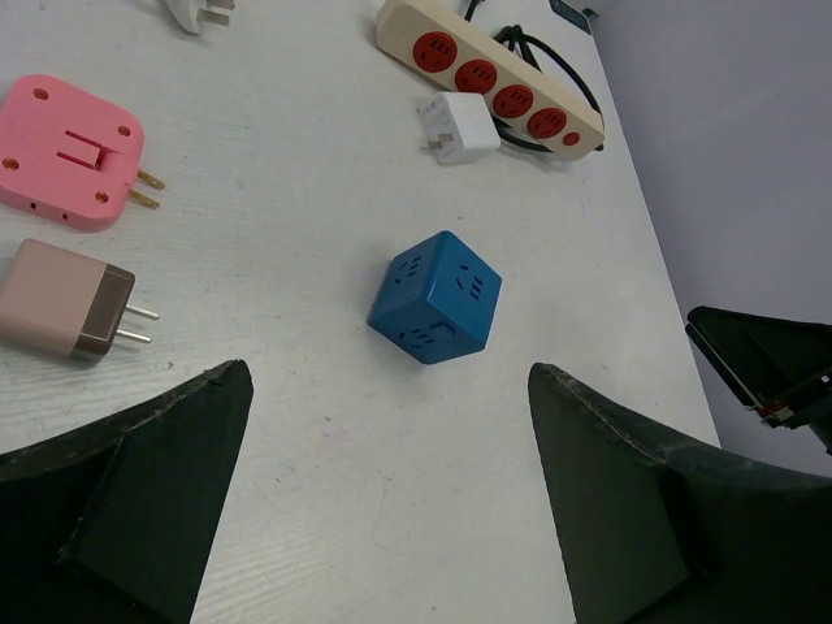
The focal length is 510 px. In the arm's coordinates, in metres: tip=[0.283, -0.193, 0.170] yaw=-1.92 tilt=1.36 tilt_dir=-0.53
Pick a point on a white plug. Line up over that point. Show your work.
White plug: pixel (458, 126)
Spot straight below the gripper: (198, 440)
Gap right in the image ≈ 0.149 m
Gap up in the image ≈ 0.263 m
Image right, in the arm's axes = (cos(yaw), sin(yaw)) = (cos(-1.92), sin(-1.92)) = (-0.342, -0.940)
Image up, in the arm's axes = (-sin(yaw), cos(yaw)) = (0.940, -0.342)
Move = gap right × image right + gap up × image up = 0.149 × (-0.342, -0.940) + 0.263 × (0.940, -0.342) = (0.196, -0.230) m
New position = tip + move = (0.283, -0.193) + (0.196, -0.230) = (0.479, -0.423) m
Length of the move = √(0.196² + (-0.230)²) = 0.302 m
Already lined up (within 0.02 m)? 0.302 ≥ 0.02, so no
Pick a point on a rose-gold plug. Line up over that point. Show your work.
Rose-gold plug: pixel (59, 299)
Spot straight below the gripper: (198, 440)
Gap right in the image ≈ -0.076 m
Gap up in the image ≈ 0.045 m
Image right, in the arm's axes = (cos(yaw), sin(yaw)) = (cos(-1.92), sin(-1.92)) = (-0.342, -0.940)
Image up, in the arm's axes = (-sin(yaw), cos(yaw)) = (0.940, -0.342)
Move = gap right × image right + gap up × image up = -0.076 × (-0.342, -0.940) + 0.045 × (0.940, -0.342) = (0.068, 0.056) m
New position = tip + move = (0.283, -0.193) + (0.068, 0.056) = (0.351, -0.137) m
Length of the move = √(0.068² + 0.056²) = 0.088 m
Already lined up (within 0.02 m)? 0.088 ≥ 0.02, so no
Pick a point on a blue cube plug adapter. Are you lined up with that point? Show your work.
Blue cube plug adapter: pixel (436, 299)
Spot straight below the gripper: (198, 440)
Gap right in the image ≈ 0.105 m
Gap up in the image ≈ 0.087 m
Image right, in the arm's axes = (cos(yaw), sin(yaw)) = (cos(-1.92), sin(-1.92)) = (-0.342, -0.940)
Image up, in the arm's axes = (-sin(yaw), cos(yaw)) = (0.940, -0.342)
Move = gap right × image right + gap up × image up = 0.105 × (-0.342, -0.940) + 0.087 × (0.940, -0.342) = (0.046, -0.128) m
New position = tip + move = (0.283, -0.193) + (0.046, -0.128) = (0.329, -0.321) m
Length of the move = √(0.046² + (-0.128)²) = 0.136 m
Lined up (within 0.02 m)? 0.136 ≥ 0.02, so no
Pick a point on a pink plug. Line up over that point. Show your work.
Pink plug: pixel (69, 148)
Spot straight below the gripper: (198, 440)
Gap right in the image ≈ -0.089 m
Gap up in the image ≈ 0.121 m
Image right, in the arm's axes = (cos(yaw), sin(yaw)) = (cos(-1.92), sin(-1.92)) = (-0.342, -0.940)
Image up, in the arm's axes = (-sin(yaw), cos(yaw)) = (0.940, -0.342)
Move = gap right × image right + gap up × image up = -0.089 × (-0.342, -0.940) + 0.121 × (0.940, -0.342) = (0.144, 0.042) m
New position = tip + move = (0.283, -0.193) + (0.144, 0.042) = (0.427, -0.151) m
Length of the move = √(0.144² + 0.042²) = 0.150 m
Already lined up (within 0.02 m)? 0.150 ≥ 0.02, so no
